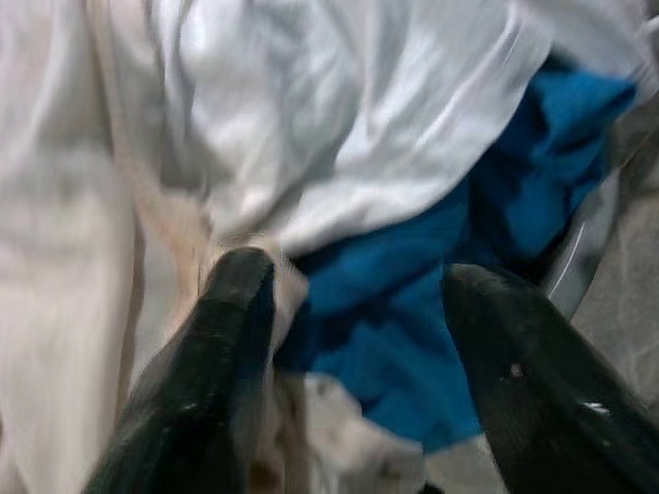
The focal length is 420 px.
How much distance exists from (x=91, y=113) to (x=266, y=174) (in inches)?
2.03

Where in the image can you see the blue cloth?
(412, 310)

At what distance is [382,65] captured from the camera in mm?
127

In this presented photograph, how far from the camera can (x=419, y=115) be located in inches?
5.14

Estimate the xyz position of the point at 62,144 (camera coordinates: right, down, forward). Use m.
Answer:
(-0.074, -0.028, 0.112)

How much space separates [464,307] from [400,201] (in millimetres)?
56

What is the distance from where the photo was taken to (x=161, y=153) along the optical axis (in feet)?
0.403

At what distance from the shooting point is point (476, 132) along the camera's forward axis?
0.132m

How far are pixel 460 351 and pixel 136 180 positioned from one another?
10.1 cm

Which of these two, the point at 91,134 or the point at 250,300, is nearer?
the point at 250,300

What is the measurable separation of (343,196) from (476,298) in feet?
0.216

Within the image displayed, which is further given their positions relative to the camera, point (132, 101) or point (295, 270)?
point (295, 270)

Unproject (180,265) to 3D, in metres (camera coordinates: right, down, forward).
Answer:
(-0.046, 0.005, 0.125)

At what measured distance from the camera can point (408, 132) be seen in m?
0.133

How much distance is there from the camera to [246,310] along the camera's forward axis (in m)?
0.072

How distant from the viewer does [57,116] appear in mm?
111

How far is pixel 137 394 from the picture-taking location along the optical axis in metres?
0.061

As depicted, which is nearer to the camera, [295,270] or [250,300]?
[250,300]
